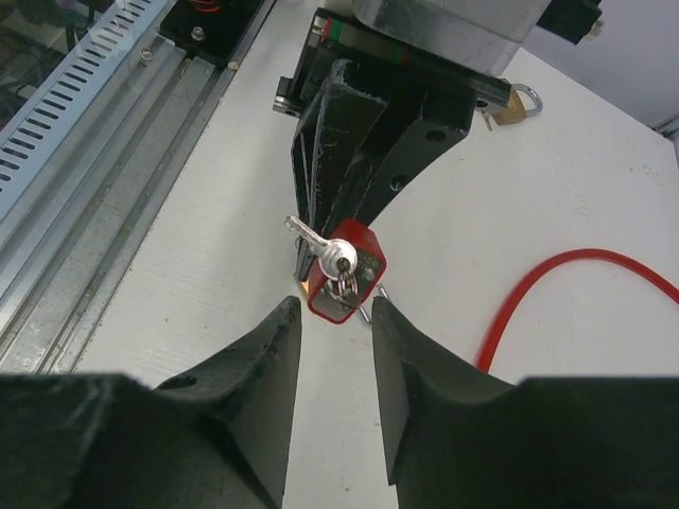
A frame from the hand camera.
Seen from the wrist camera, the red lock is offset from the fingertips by 0.5 inches to the right.
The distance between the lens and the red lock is 6.0 inches.
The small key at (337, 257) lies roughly 0.7 inches from the fingertips.
